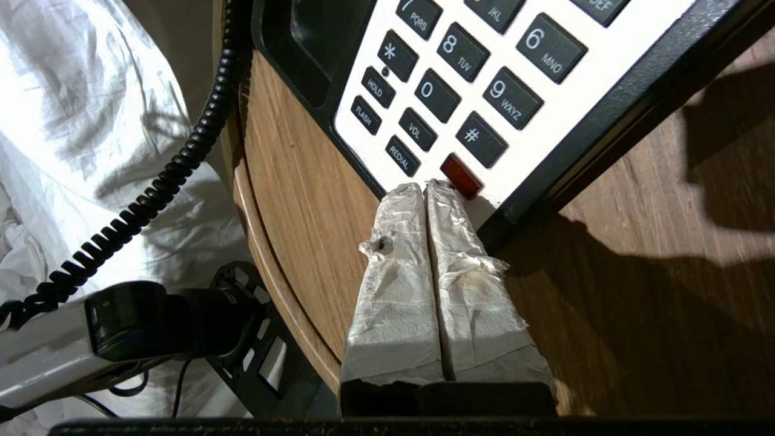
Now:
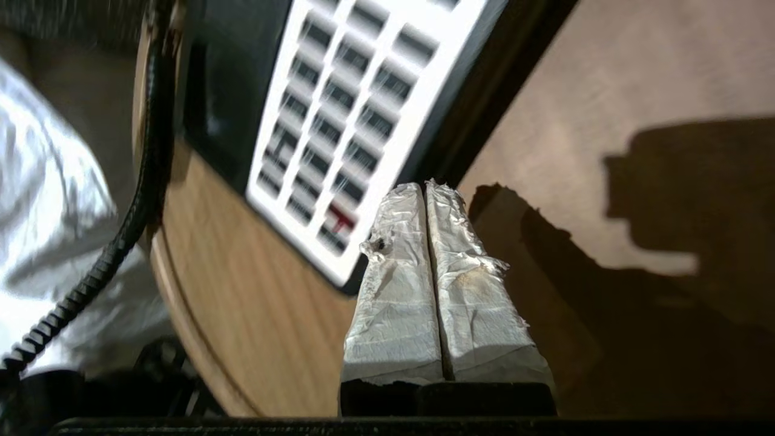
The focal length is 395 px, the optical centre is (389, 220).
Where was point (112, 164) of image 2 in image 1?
[190, 79]
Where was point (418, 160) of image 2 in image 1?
[614, 107]
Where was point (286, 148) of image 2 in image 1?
[395, 73]
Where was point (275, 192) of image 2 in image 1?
[371, 128]
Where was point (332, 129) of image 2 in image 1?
[469, 50]
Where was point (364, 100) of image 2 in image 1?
[533, 4]
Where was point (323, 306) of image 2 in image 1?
hidden
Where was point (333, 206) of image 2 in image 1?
[452, 160]
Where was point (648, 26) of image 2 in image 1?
out of view
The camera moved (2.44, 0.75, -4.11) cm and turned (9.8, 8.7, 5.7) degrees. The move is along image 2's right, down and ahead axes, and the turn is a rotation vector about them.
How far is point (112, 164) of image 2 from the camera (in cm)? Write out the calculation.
In image 1: (190, 79)
Lens distortion: small
With the camera's turn undone = (190, 79) rotated by (-9.8, -8.7, -5.7) degrees = (108, 166)
Parallax in x = 108 - 112 = -4 px, too small to triangulate
Depth by eye: about 44.4 cm
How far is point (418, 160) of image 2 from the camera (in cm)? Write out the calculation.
In image 1: (614, 107)
Lens distortion: small
With the camera's turn undone = (614, 107) rotated by (-9.8, -8.7, -5.7) degrees = (526, 166)
Parallax in x = 526 - 418 = 108 px
Pixels from centre = 526 - 389 = 137 px
Depth = (focal length * move right - pixels from centre * move ahead) / parallax = (395 * 2.44 - 137 * (-4.11)) / 108 = (963.8 - (-563.07)) / 108 = 1526.87 / 108 = 14.1 cm
